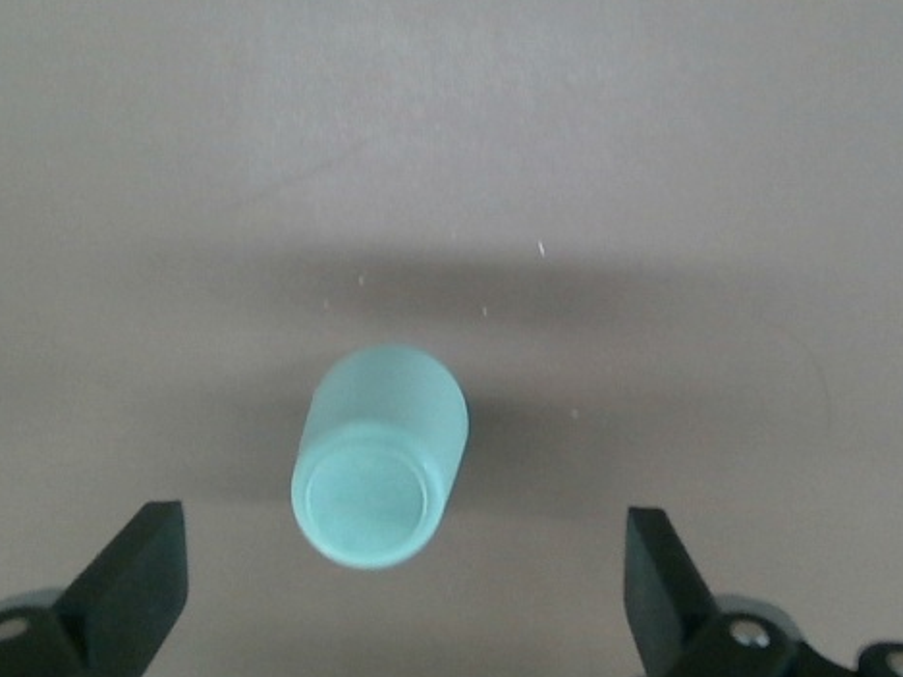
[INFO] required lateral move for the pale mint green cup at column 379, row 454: left
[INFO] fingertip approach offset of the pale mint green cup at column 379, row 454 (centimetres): 9.9
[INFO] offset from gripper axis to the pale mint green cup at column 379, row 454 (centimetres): 1.8 left, 2.3 down
